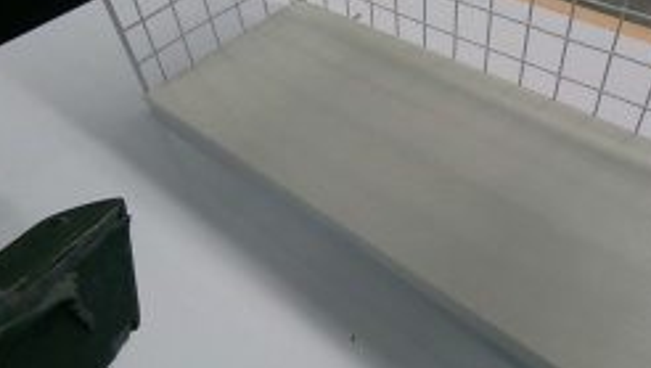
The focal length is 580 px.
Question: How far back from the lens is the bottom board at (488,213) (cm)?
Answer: 29.5

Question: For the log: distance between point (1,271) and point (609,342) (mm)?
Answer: 240

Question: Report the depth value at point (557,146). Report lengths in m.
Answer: 0.319

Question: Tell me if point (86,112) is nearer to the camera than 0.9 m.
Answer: Yes

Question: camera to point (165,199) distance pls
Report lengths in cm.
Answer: 35.7

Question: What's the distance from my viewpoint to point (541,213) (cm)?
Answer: 28.9

